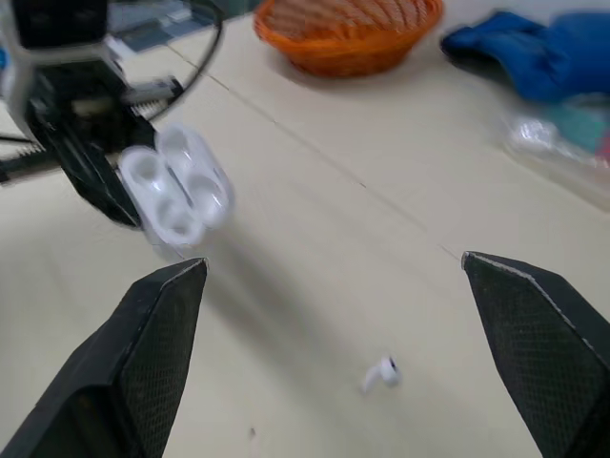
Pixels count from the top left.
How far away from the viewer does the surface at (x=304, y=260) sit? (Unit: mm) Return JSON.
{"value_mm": 336}
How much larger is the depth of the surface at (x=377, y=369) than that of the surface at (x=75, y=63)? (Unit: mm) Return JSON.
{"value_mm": 59}
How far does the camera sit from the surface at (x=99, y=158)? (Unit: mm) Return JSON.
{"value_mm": 188}
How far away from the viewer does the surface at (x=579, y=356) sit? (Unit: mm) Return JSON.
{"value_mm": 60}
